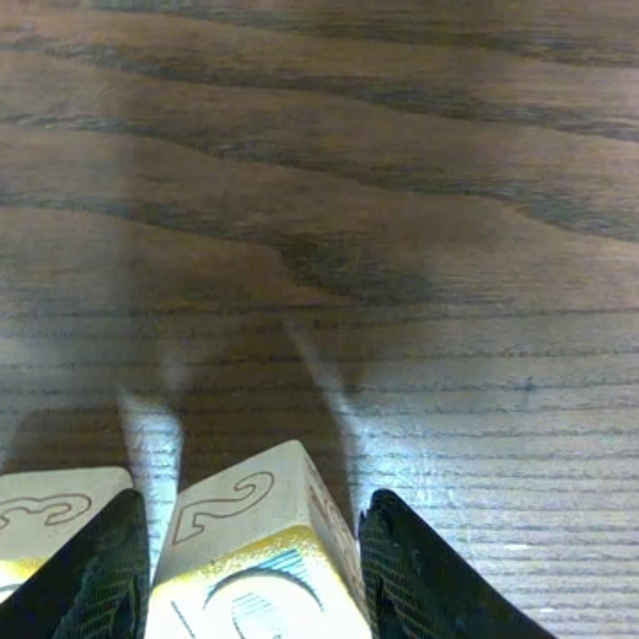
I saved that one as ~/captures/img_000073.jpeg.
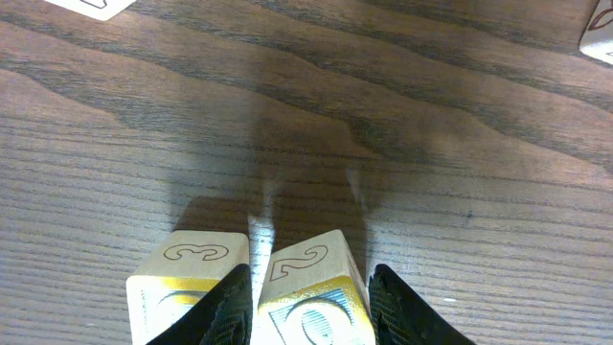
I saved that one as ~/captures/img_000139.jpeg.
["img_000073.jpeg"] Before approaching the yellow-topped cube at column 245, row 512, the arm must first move 0.0 cm right and 0.1 cm up.
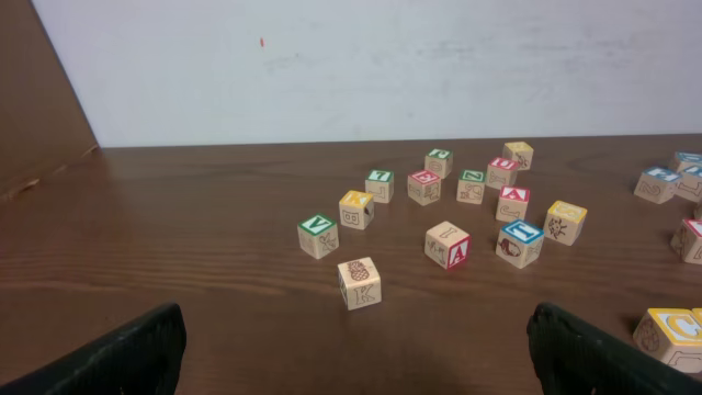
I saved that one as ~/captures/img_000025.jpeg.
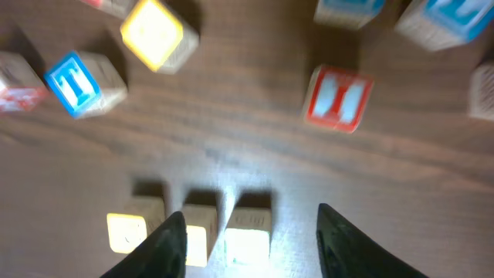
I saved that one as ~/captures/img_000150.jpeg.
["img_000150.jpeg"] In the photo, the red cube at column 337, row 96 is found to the right of the gripper.
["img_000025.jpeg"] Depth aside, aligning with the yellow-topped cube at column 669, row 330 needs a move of 21.4 cm right and 11.3 cm down.
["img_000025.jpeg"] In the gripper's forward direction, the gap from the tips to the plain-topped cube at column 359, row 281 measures 16.3 cm.
